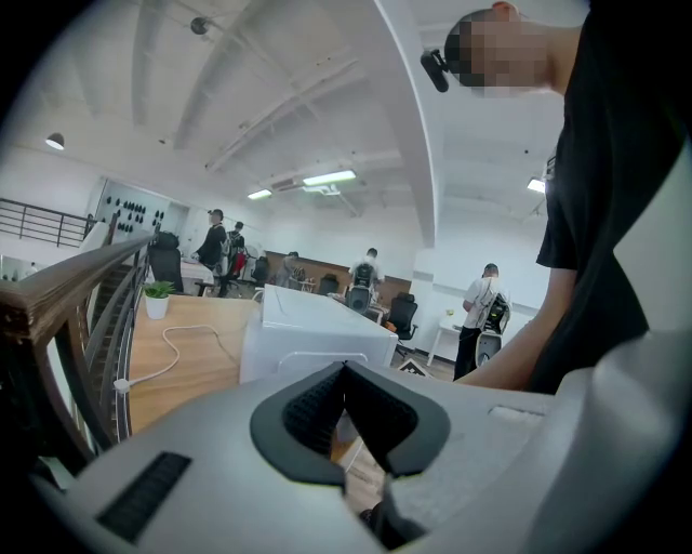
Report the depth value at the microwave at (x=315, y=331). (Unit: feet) Around 0.9 ft.
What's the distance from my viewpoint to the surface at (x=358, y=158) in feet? The surface at (x=358, y=158) sits about 8.8 ft away.
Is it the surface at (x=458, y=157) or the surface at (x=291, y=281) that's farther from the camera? Probably the surface at (x=291, y=281).
